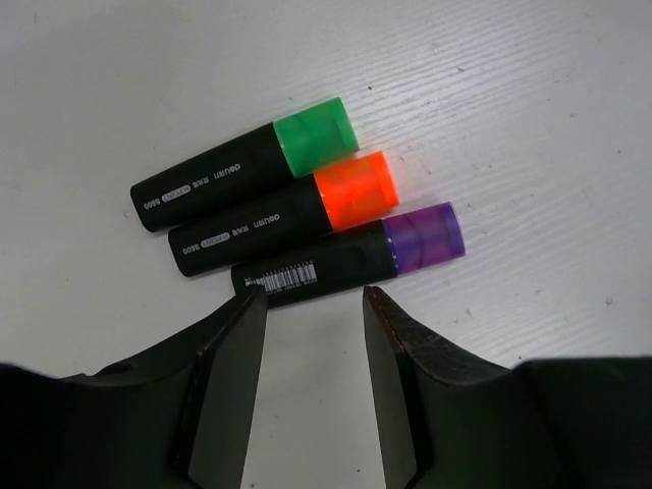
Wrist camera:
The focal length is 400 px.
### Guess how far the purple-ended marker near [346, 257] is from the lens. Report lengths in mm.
175 millimeters

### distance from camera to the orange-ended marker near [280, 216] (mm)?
175 millimeters

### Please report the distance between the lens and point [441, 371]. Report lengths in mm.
70 millimeters

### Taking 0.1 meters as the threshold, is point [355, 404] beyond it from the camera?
Yes

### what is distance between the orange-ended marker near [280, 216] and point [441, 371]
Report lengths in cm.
11.8 centimeters

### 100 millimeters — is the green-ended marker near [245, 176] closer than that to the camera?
No

